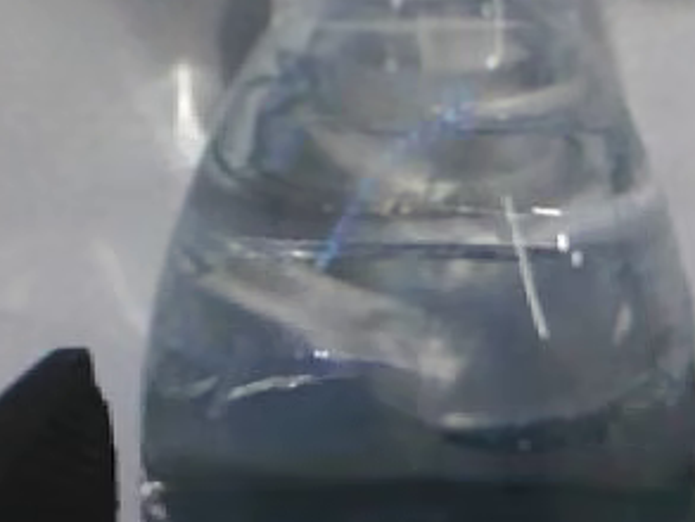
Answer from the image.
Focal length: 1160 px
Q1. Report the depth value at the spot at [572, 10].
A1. About 13.4 cm.

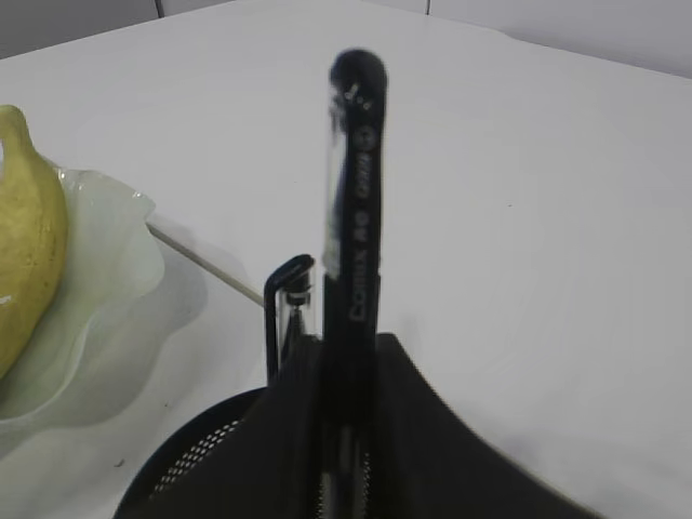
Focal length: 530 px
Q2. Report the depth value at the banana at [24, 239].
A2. About 30.9 cm.

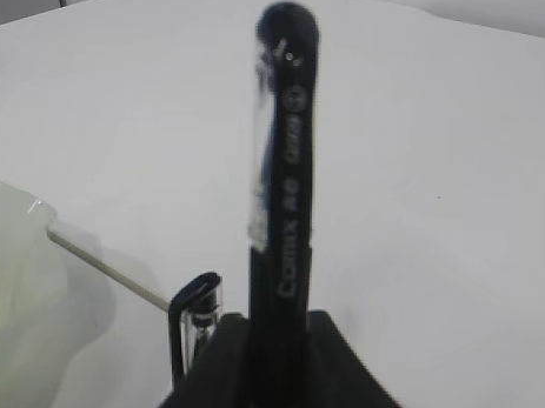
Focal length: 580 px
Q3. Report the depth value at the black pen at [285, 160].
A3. About 9.2 cm.

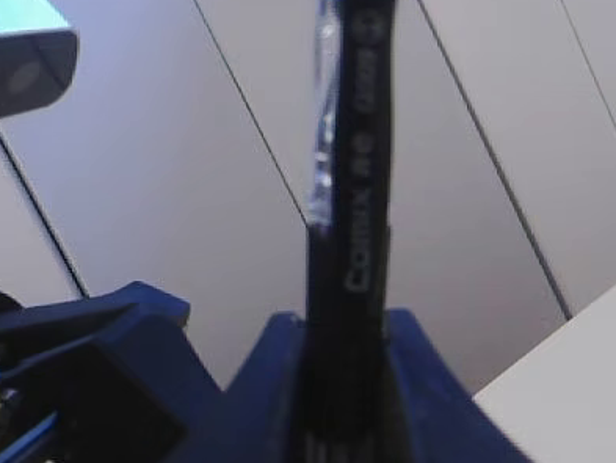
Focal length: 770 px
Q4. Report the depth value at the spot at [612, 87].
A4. About 125.8 cm.

